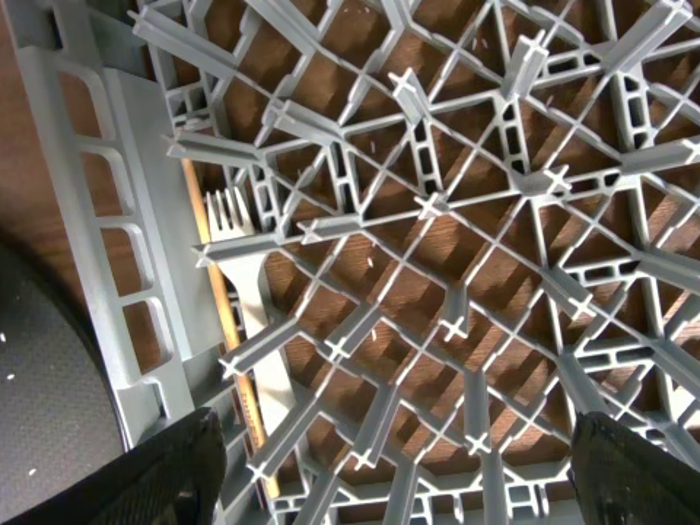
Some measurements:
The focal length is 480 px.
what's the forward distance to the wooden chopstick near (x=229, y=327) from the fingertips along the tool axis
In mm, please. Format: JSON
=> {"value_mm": 180}
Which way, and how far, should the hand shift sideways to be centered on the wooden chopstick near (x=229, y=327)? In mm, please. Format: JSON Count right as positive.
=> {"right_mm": -107}
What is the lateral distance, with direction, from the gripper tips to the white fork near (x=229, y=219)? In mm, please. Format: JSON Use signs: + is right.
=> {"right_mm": -104}
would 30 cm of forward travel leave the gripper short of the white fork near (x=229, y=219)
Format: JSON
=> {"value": false}
